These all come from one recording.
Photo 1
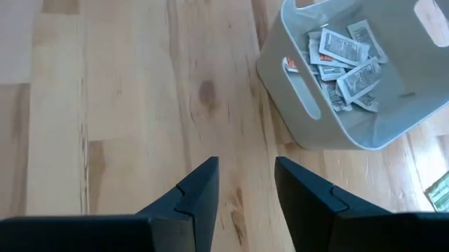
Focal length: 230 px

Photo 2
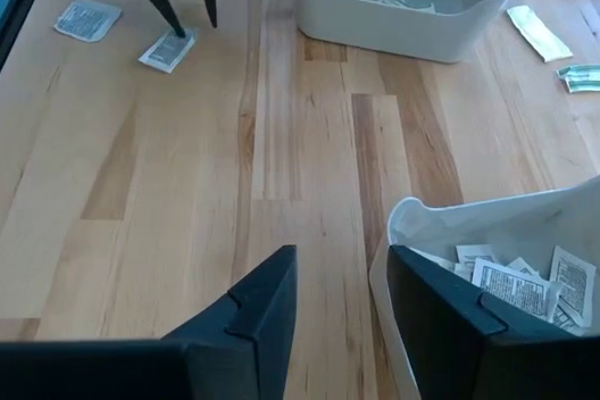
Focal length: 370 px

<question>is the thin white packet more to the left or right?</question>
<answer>left</answer>
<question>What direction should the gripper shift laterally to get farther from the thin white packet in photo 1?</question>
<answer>left</answer>
